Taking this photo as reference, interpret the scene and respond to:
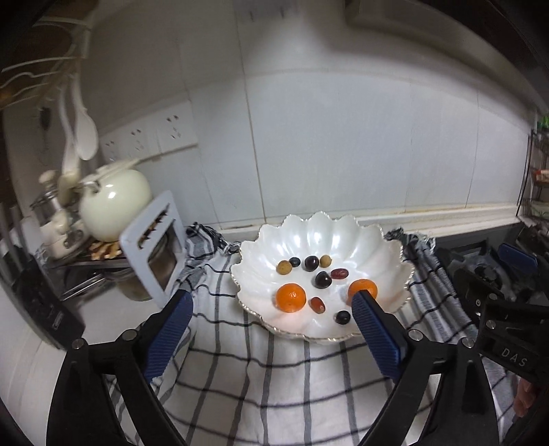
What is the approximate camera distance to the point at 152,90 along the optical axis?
0.299 metres

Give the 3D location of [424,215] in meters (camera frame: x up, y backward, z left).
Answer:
(0.045, -0.430, -0.384)

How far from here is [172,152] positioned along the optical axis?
0.375m

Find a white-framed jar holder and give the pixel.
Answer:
[154,248]

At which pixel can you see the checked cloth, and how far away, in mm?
(275, 384), 219 mm

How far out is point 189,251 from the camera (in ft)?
1.359

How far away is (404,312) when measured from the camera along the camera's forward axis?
10.61 inches

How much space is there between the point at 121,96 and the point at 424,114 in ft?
2.147

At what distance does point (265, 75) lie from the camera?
11.81 inches

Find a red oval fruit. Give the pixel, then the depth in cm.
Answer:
[340, 273], 34.9 cm

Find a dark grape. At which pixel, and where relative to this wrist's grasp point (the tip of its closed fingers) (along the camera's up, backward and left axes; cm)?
[342,317], offset (-8.6, -14.3, -10.1)

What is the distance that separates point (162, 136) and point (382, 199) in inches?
19.48

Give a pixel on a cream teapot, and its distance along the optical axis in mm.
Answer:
(115, 204), 278 mm

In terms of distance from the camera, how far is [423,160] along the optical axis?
0.371 metres

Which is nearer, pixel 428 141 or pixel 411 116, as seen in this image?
pixel 411 116

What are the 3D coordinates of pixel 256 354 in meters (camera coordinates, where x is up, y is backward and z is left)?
(-0.170, -0.260, 0.022)

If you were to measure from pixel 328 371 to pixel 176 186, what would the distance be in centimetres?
44.2

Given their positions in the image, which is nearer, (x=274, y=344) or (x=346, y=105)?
(x=274, y=344)

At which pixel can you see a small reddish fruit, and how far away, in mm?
(318, 304), 305 mm

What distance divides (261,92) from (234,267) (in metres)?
0.308

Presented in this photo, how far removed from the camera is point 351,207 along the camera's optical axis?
1.460 feet

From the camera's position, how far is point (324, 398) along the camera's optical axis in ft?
0.635

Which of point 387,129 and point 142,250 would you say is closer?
point 142,250
